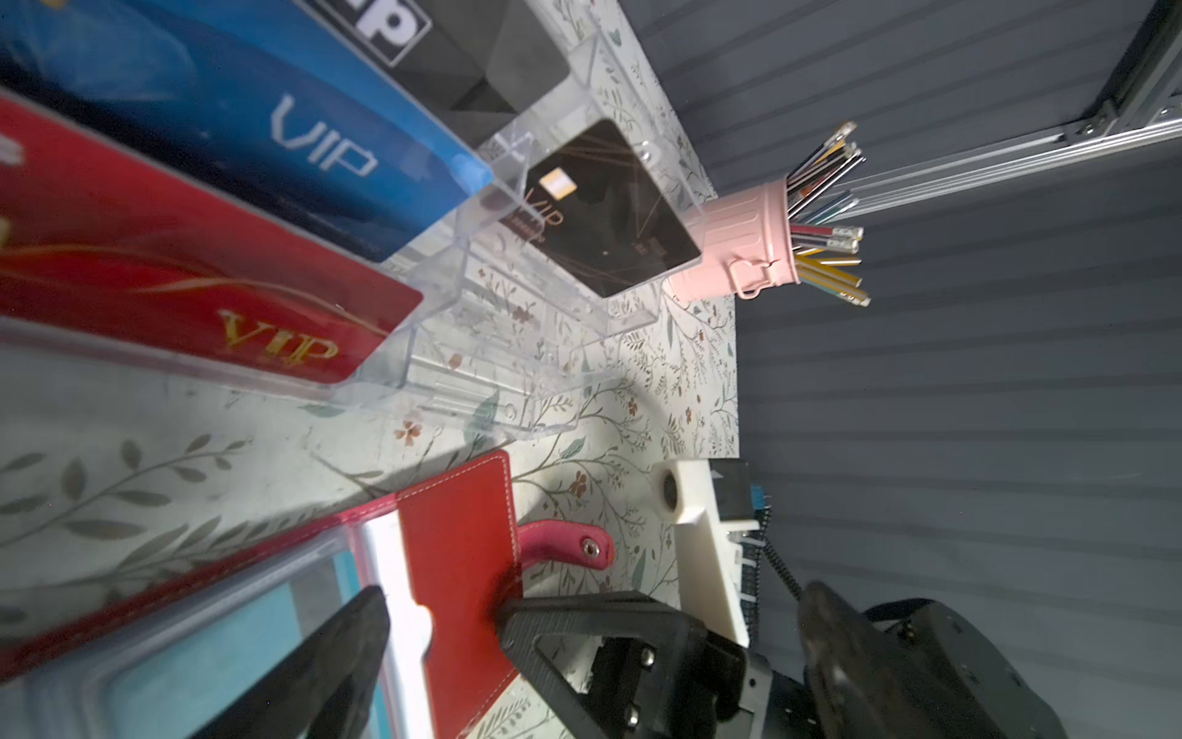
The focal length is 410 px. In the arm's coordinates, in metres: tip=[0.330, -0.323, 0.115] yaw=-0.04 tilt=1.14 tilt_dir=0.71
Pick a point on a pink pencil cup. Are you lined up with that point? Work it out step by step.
Pink pencil cup: at (748, 263)
Where the gripper would land, going straight down: (359, 563)
Offset right in the image ≈ 0.284 m
Offset up in the image ≈ 0.192 m
Image right, in the arm's axes = (cos(yaw), sin(yaw)) = (cos(-0.04), sin(-0.04)) = (0.999, -0.040)
Image up, in the arm's axes = (-sin(yaw), cos(yaw)) = (0.040, 0.999)
Move = offset right × image right + offset up × image up = 0.284 × (0.999, -0.040) + 0.192 × (0.040, 0.999) = (0.291, 0.180) m
Target = tip + move = (0.330, -0.323) + (0.291, 0.180) = (0.621, -0.143) m
Length of the move = √(0.291² + 0.180²) = 0.342 m
Lined up (within 0.02 m)? 0.342 ≥ 0.02, so no
